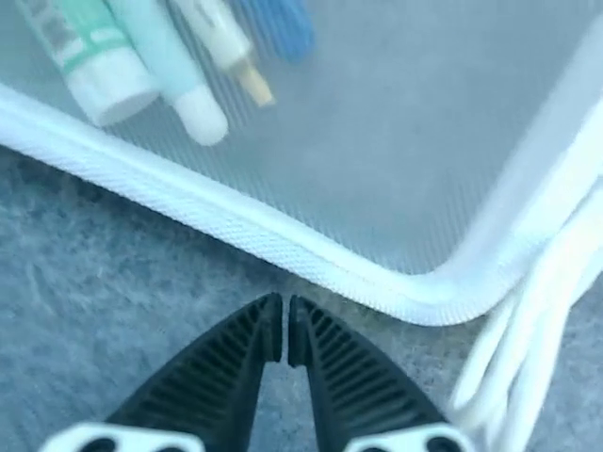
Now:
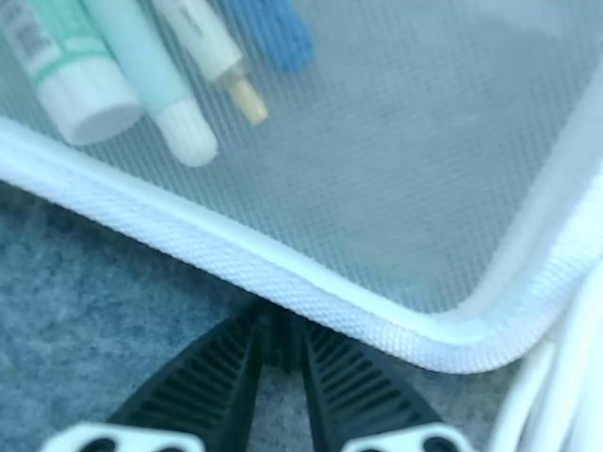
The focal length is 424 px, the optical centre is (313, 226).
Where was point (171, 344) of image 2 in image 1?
[193, 295]
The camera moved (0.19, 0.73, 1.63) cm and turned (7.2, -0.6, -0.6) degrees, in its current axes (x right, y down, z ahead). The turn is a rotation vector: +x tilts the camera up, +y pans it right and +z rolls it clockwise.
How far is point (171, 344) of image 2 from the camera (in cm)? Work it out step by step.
Same point in image 1: (193, 295)
Lens distortion: small
Without the rotation = (193, 295) rotated by (-7.2, 0.6, 0.6) degrees = (193, 350)
Disparity in x = 193 - 171 = 22 px
Pixels from centre = 193 - 313 = -120 px
Depth = (focal length * move right - pixels from centre * move ahead) / disparity = (424 * 0.19 - (-120) * 1.63) / 22 = (80.56 - (-195.6)) / 22 = 276.16 / 22 = 12.6 cm
